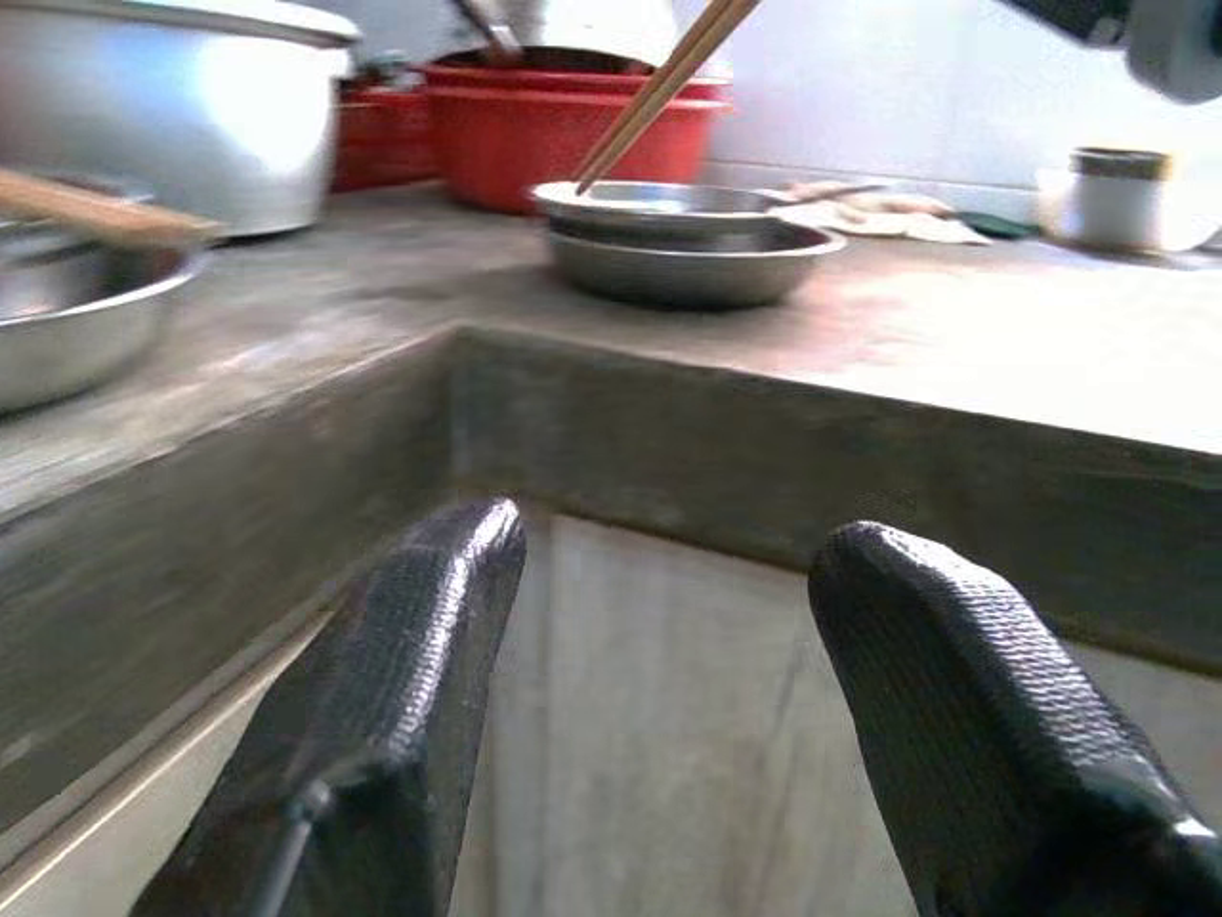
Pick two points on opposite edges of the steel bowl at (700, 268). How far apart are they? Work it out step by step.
Actual size ≈ 12.5 cm
Edges: (560, 271), (814, 267)
Size in pixels = √((814 - 560)² + (271 - 267)²) = 254 px
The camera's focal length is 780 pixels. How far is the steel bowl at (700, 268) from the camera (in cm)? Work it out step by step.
Depth = focal length × actual size / size in pixels = 780 × 12.5 / 254 = 38.4 cm
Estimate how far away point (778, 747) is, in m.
0.396
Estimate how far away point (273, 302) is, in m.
0.345
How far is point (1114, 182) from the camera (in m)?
0.622
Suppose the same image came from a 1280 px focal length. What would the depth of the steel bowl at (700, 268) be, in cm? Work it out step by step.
Depth = focal length × actual size / size in pixels = 1280 × 12.5 / 254 = 63.0 cm
